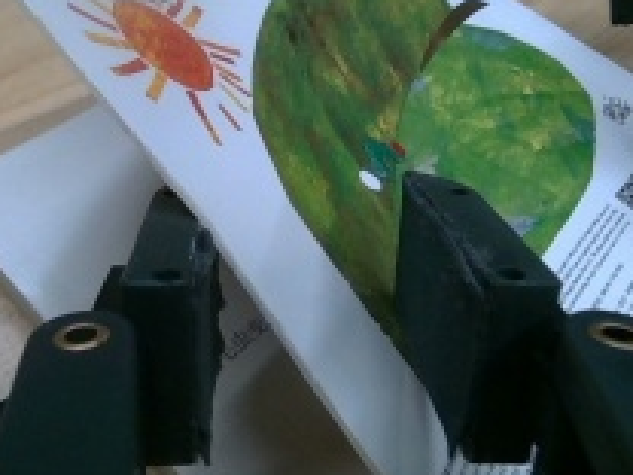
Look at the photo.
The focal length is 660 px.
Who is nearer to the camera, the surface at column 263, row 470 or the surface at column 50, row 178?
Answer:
surface at column 263, row 470
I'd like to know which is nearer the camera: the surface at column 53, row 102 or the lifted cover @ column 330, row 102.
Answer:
lifted cover @ column 330, row 102
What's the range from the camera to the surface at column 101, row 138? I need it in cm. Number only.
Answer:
15.9
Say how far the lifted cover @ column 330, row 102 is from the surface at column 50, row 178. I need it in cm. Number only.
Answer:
6.7
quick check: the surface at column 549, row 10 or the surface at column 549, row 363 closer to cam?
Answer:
surface at column 549, row 363
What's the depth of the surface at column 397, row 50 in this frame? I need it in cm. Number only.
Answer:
17.4
